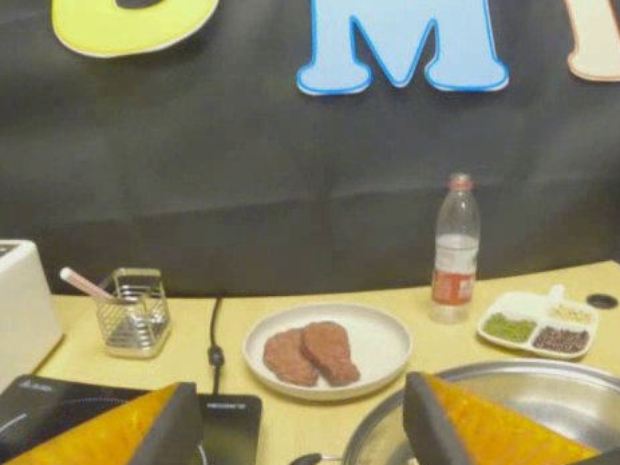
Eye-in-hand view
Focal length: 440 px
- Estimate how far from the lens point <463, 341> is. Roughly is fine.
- 55 cm
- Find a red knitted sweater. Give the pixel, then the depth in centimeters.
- This photo doesn't show any red knitted sweater.
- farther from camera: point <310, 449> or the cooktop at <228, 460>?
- point <310, 449>
